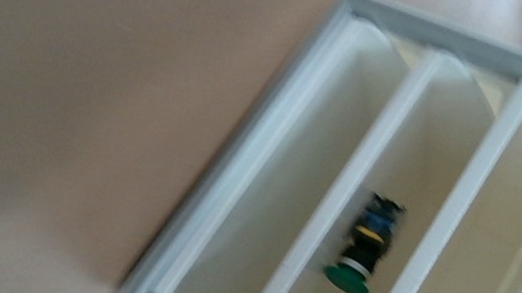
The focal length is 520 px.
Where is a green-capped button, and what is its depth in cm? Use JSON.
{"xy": [366, 246], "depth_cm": 42.4}
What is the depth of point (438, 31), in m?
0.369
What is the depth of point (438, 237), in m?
0.315
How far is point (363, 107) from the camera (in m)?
0.442
